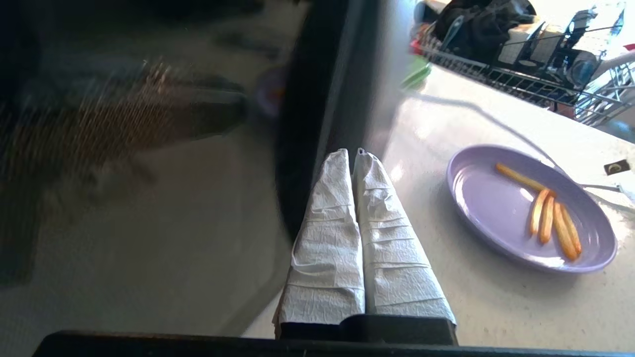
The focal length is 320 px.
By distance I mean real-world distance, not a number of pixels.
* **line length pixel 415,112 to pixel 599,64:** 69.9 cm
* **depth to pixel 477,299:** 29.4 cm
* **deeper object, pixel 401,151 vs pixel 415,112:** Pixel 415,112
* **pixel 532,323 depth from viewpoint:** 29.0 cm
